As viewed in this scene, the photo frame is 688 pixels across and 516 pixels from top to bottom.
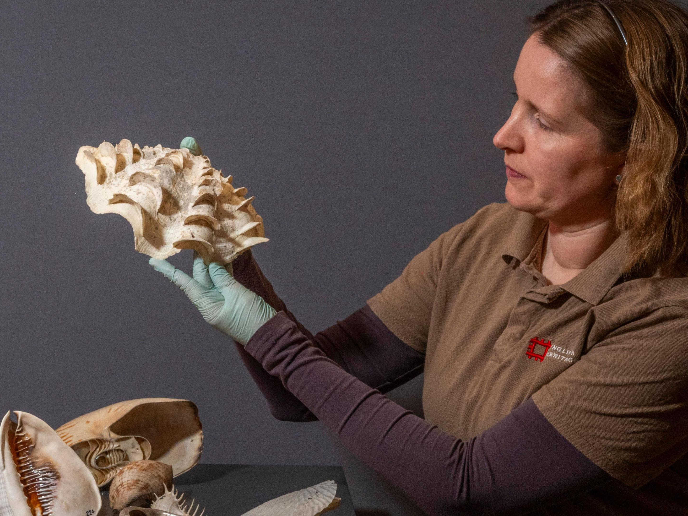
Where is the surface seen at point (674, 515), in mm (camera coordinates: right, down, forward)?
(515, 401, 1013)

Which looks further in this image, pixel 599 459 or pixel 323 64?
pixel 323 64

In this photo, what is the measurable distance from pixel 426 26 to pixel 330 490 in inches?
43.6

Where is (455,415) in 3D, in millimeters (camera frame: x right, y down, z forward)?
(195, 275, 1141)

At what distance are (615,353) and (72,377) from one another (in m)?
1.30

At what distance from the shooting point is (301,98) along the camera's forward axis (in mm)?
1610

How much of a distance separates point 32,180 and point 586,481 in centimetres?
136

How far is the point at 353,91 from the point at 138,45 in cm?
52

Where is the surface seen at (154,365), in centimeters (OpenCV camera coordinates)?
(-48, 27, 166)

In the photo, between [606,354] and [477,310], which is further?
[477,310]

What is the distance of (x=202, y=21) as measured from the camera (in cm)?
156

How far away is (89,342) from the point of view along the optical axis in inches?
64.3

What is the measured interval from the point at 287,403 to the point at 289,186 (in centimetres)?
59

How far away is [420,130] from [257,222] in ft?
2.28

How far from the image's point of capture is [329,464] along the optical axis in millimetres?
1785

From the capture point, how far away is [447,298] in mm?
1268

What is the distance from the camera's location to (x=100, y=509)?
1.07 metres

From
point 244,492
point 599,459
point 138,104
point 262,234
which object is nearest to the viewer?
point 599,459

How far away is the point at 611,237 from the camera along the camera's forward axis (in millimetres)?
1056

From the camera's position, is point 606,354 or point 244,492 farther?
point 244,492

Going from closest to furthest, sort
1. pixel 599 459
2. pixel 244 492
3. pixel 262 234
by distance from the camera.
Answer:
1. pixel 599 459
2. pixel 262 234
3. pixel 244 492

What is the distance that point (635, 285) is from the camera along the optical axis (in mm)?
955

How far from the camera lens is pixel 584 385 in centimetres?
90
